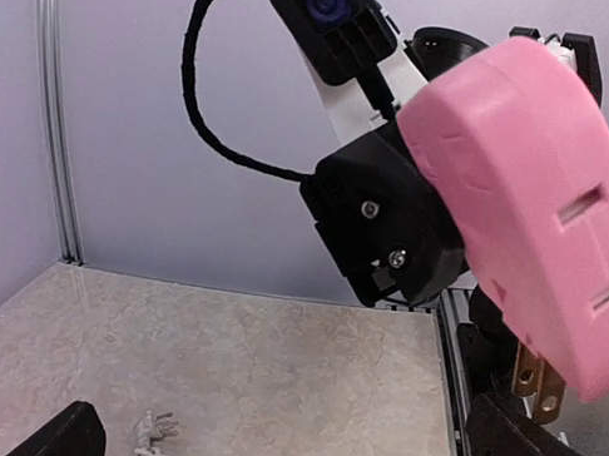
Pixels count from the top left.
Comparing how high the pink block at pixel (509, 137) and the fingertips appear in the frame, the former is higher.
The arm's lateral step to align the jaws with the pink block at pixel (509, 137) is 1.0 in to the right.
